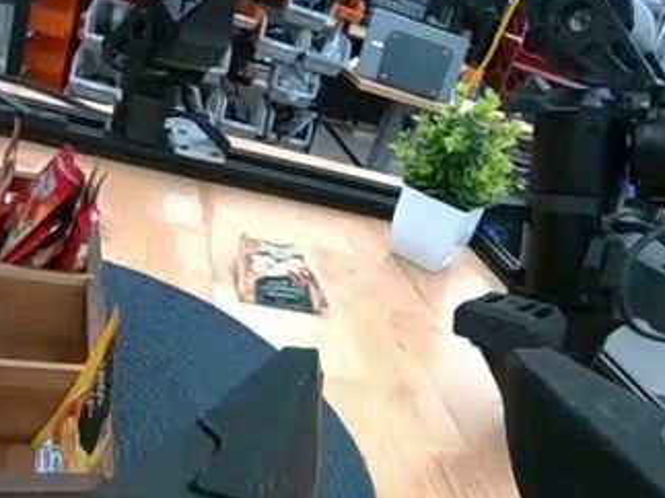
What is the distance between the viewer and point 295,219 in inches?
25.36

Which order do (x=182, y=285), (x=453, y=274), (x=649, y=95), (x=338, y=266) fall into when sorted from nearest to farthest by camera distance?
(x=649, y=95) → (x=182, y=285) → (x=338, y=266) → (x=453, y=274)

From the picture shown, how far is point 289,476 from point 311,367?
1.7 centimetres

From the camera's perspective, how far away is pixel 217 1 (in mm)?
573

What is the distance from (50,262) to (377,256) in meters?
0.344

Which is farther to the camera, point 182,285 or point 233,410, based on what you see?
point 182,285

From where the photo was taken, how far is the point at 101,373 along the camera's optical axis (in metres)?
0.233

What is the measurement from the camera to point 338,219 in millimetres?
682

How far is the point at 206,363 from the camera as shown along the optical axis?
380mm

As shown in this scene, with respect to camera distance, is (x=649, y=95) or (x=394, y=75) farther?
(x=394, y=75)

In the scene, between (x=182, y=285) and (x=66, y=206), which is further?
(x=182, y=285)

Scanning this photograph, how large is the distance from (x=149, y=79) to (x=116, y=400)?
0.380 meters

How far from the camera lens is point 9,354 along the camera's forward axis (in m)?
0.322

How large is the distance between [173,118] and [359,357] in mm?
360

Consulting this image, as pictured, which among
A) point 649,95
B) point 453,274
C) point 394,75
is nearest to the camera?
point 649,95

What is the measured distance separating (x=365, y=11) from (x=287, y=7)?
31.8 centimetres

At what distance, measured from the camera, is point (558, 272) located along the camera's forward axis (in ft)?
1.291

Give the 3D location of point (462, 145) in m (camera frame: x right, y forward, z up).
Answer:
(0.112, 0.568, 0.089)

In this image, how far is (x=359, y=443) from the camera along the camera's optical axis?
0.360 m

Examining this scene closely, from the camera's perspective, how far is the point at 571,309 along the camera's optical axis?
1.297ft

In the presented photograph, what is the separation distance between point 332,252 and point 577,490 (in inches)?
20.58

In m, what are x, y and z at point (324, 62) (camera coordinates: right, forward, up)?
(-0.026, 2.158, 0.606)

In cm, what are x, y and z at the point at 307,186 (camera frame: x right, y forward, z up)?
(-2.5, 68.8, 6.5)
